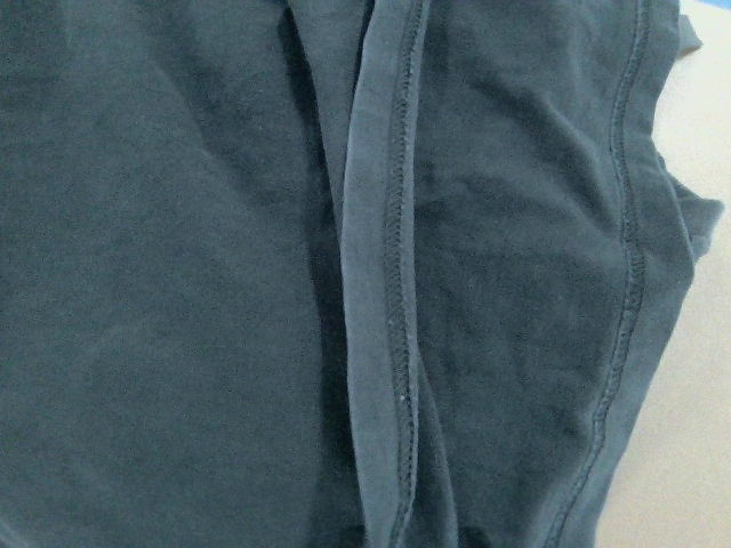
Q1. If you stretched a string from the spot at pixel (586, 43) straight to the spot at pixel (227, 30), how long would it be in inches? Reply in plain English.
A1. They're about 6 in apart.

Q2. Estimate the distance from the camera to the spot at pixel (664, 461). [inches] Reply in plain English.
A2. Roughly 8 in.

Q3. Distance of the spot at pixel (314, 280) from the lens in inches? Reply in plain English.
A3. 8 in.

